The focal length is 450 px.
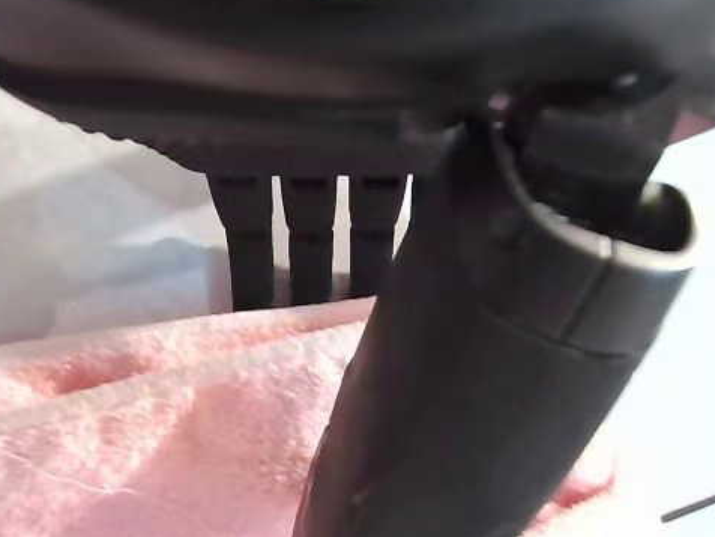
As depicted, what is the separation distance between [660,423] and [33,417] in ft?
0.833

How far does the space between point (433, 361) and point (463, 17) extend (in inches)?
1.54

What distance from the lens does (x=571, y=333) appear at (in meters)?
0.053

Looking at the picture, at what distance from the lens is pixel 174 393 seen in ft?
0.379

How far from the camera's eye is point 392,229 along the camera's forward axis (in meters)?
0.144

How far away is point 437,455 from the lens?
2.51 inches

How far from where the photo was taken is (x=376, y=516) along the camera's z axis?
0.241 ft

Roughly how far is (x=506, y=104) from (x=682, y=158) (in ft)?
0.667

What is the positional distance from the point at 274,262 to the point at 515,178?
0.387 feet

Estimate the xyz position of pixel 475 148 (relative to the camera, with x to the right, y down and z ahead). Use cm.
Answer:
(1.4, -1.4, 5.4)

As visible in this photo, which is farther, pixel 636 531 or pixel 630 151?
pixel 636 531

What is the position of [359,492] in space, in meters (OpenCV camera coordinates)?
(0.000, 0.037, 0.074)

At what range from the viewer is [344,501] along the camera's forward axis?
7.7 cm

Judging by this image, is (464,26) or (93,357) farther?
(93,357)

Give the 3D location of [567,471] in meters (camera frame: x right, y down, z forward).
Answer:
(0.030, 0.029, 0.065)

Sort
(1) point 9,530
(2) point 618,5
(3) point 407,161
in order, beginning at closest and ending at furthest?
(2) point 618,5
(3) point 407,161
(1) point 9,530

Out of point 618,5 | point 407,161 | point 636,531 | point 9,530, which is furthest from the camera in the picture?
point 636,531

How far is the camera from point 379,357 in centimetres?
6.8

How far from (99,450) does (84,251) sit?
0.224 feet

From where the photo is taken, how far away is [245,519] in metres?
0.121

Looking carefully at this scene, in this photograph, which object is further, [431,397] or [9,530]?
[9,530]

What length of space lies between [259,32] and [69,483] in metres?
0.118

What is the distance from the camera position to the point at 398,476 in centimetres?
6.8
